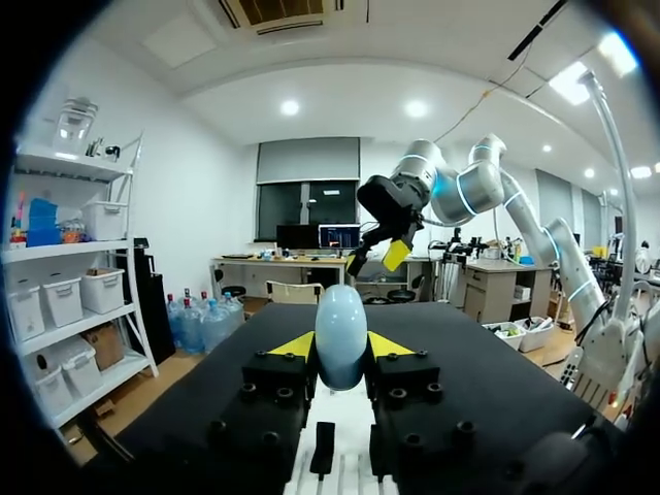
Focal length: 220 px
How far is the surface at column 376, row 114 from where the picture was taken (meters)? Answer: 2.209 meters, roughly.
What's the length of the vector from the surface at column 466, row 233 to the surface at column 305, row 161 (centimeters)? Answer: It's about 260.0 centimeters.
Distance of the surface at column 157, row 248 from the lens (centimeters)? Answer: Somewhere near 148.5 centimeters.
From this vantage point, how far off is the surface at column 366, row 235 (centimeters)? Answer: 40.7 centimeters.
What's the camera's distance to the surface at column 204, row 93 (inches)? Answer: Around 55.2 inches.
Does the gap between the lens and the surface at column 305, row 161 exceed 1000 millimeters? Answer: yes
